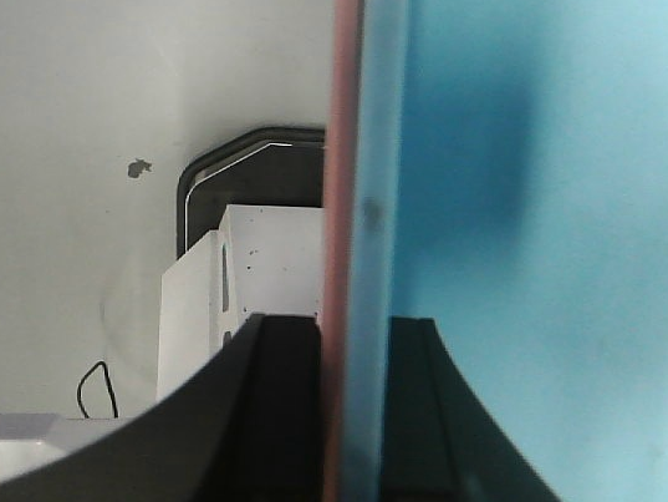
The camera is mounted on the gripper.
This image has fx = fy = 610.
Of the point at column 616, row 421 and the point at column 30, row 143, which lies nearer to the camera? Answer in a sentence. Between the point at column 616, row 421 and the point at column 30, row 143, the one closer to the camera is the point at column 616, row 421.
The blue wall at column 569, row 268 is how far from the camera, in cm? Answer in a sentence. The range from the camera to the blue wall at column 569, row 268 is 18.4 cm.
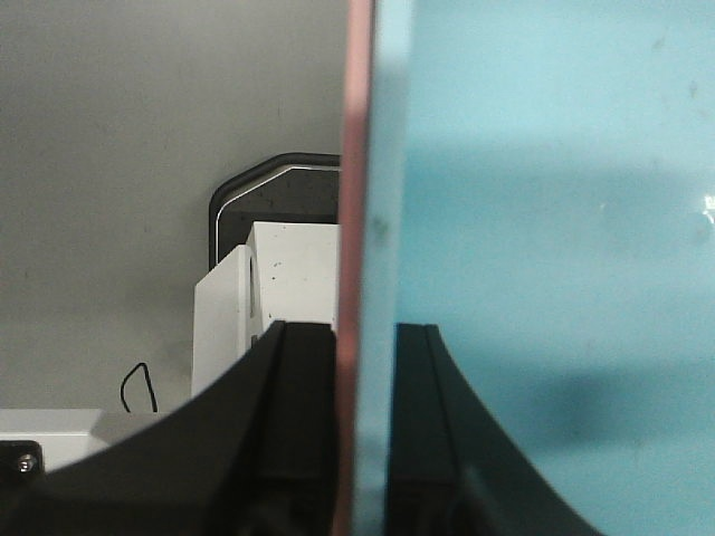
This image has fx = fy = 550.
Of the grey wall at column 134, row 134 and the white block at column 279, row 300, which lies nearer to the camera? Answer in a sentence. Between the grey wall at column 134, row 134 and the white block at column 279, row 300, the one closer to the camera is the white block.
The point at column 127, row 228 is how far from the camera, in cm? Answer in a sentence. The range from the camera to the point at column 127, row 228 is 100.3 cm.
